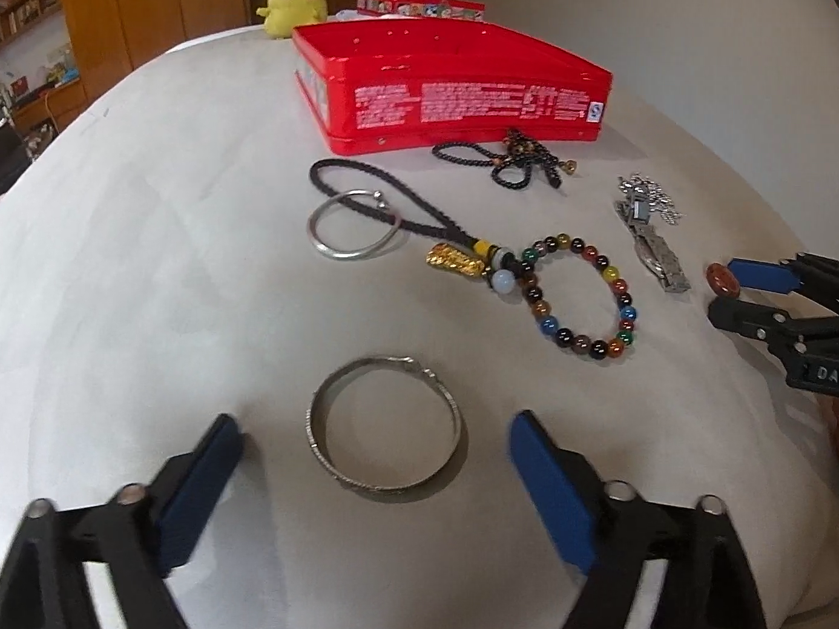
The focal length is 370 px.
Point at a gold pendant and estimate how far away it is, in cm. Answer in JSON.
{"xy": [447, 258], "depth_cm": 16.2}
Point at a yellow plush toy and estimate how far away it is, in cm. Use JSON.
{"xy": [295, 0], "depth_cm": 51.0}
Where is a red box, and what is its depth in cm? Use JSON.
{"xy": [386, 83], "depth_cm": 19.7}
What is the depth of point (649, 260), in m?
0.17
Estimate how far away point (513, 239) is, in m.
0.17
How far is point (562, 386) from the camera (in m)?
0.12
